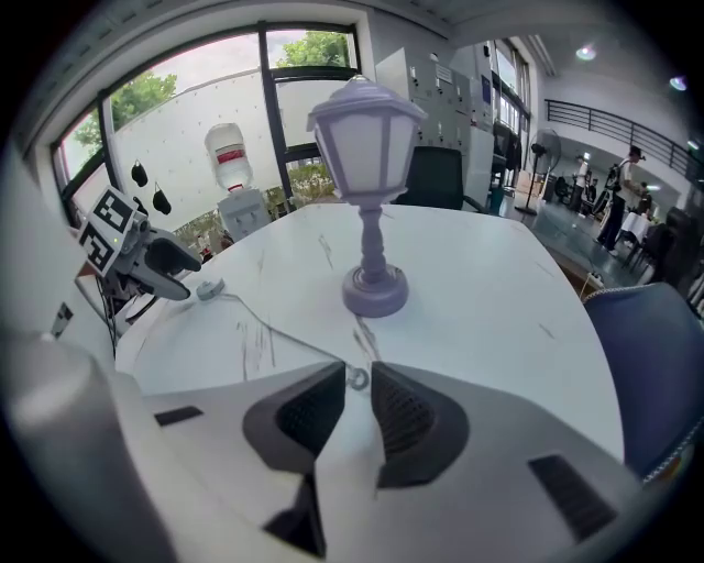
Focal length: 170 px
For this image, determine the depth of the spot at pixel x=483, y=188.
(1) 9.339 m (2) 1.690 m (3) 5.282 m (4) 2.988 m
(2) 1.690 m
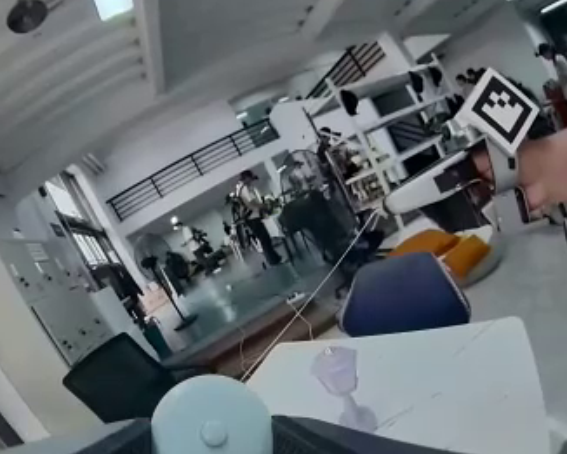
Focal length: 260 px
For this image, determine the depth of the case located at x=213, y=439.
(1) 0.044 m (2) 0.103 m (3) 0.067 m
(3) 0.067 m
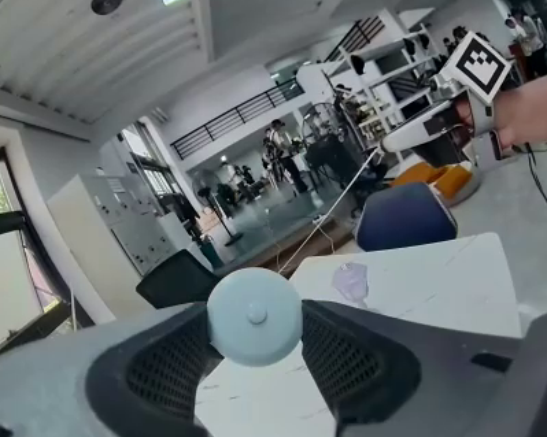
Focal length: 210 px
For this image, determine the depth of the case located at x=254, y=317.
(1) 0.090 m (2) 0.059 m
(1) 0.090 m
